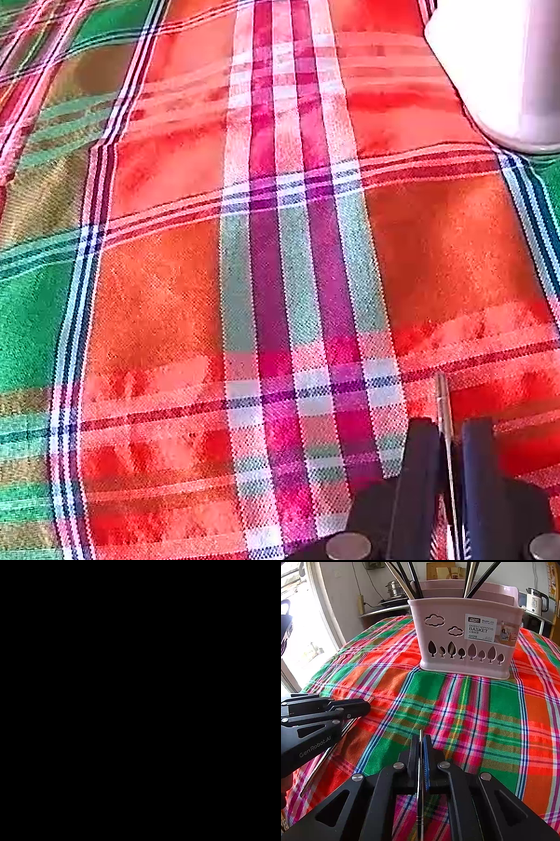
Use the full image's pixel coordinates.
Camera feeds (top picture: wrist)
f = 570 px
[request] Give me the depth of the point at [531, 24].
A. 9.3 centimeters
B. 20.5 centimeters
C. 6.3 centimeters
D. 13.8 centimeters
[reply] D
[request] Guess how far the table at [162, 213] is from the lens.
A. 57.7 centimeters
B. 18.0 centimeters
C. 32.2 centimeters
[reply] B
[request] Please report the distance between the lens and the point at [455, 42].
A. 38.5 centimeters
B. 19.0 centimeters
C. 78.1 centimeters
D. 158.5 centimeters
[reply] B
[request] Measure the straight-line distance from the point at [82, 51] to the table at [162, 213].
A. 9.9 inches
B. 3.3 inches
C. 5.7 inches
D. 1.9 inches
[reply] C
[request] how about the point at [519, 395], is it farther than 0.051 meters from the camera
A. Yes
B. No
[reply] A
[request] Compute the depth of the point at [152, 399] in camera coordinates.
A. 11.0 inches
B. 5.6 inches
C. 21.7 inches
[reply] B
